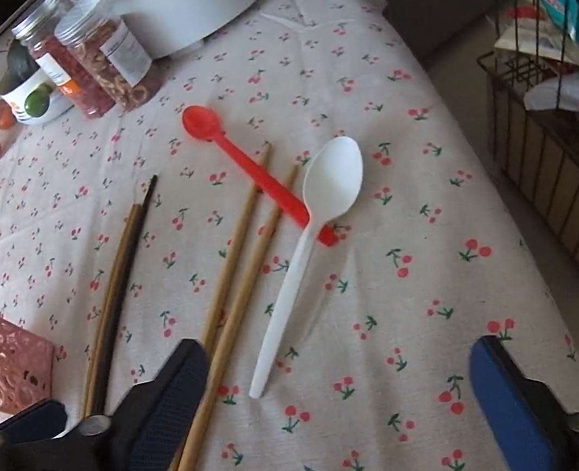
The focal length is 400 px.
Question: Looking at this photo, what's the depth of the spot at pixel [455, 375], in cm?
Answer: 17.5

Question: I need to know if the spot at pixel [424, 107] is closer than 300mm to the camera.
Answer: Yes

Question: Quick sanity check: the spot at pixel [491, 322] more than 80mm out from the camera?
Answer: Yes

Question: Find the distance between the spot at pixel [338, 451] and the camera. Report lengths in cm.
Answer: 17.9

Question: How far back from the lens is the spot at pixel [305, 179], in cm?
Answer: 25.1

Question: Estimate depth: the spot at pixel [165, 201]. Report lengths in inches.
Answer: 12.1

